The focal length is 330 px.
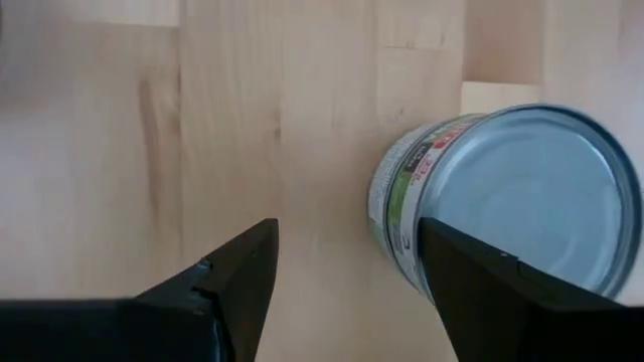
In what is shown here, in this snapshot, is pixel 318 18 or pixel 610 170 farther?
pixel 318 18

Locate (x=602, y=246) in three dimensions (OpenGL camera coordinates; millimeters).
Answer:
(100, -23, -115)

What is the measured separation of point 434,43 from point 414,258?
0.112 meters

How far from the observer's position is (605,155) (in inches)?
4.42

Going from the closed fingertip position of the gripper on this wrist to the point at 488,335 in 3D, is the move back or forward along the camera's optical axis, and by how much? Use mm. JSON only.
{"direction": "back", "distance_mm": 40}

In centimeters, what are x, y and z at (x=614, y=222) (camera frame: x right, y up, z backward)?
(10.5, -1.5, -11.5)

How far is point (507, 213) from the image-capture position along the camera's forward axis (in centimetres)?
11.0

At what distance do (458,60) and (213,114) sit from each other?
124 mm

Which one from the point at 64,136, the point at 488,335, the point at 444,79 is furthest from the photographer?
the point at 444,79

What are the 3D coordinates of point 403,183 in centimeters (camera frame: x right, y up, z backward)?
(3.2, -0.1, -12.6)

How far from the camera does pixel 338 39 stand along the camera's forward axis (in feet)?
0.513

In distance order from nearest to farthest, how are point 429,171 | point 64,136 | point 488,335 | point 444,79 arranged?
1. point 488,335
2. point 429,171
3. point 64,136
4. point 444,79

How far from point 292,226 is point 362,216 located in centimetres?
3.6

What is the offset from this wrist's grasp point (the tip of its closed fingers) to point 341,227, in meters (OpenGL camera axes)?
(0.001, -0.005, -0.057)

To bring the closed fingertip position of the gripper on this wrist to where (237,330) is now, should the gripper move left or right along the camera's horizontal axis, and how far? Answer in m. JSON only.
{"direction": "left", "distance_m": 0.027}

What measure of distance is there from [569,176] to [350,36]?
0.108 m

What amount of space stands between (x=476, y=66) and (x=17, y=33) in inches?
8.28

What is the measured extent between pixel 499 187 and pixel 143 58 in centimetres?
15.4

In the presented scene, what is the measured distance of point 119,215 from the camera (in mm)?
150

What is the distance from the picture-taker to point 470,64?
0.167m

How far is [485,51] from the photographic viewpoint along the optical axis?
16.7 cm

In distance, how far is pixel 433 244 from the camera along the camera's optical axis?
0.093 meters

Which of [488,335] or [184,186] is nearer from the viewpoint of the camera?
[488,335]

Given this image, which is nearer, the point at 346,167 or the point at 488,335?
the point at 488,335

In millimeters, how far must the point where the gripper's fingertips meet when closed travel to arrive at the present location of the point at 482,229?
44

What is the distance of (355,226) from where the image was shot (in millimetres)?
167

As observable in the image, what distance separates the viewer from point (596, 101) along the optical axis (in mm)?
179
